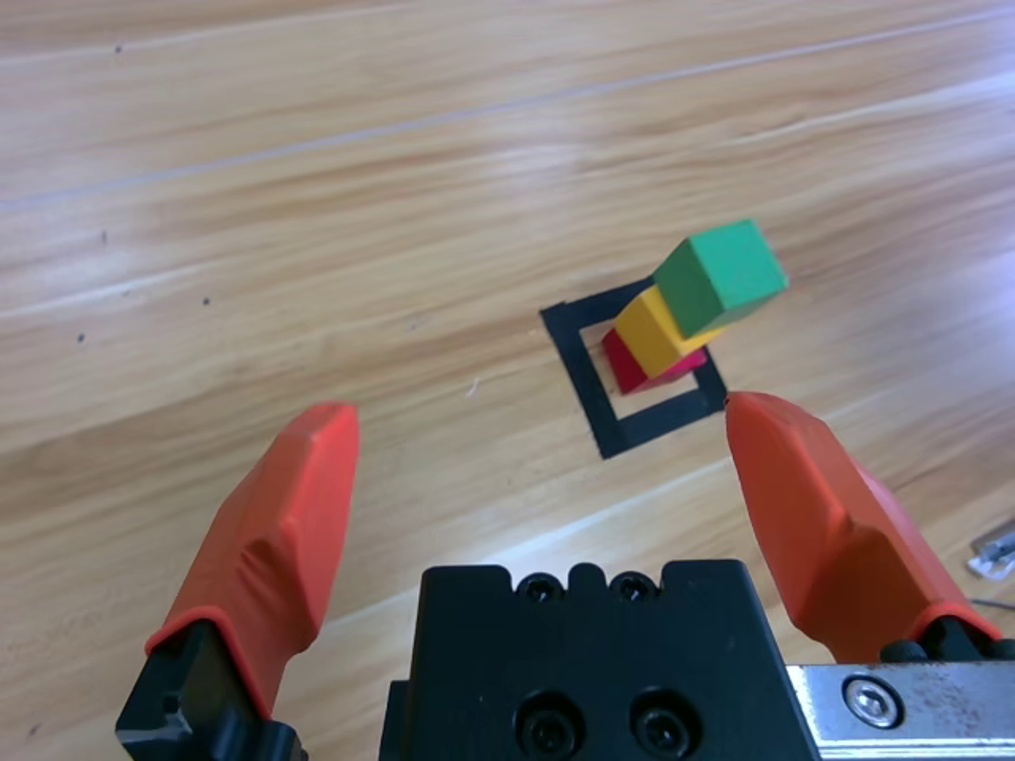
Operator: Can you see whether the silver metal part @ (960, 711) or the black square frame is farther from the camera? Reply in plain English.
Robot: When the silver metal part @ (960, 711) and the black square frame are compared by camera distance, the farther is the black square frame.
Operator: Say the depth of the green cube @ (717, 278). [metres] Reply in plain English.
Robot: From where the picture was taken, the green cube @ (717, 278) is about 0.294 meters away.
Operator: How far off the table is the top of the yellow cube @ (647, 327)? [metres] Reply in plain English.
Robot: Measured up from the table, the highest point of the yellow cube @ (647, 327) is at 0.080 meters.
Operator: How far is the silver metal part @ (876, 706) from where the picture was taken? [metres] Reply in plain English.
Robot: The distance between the lens and the silver metal part @ (876, 706) is 0.073 meters.
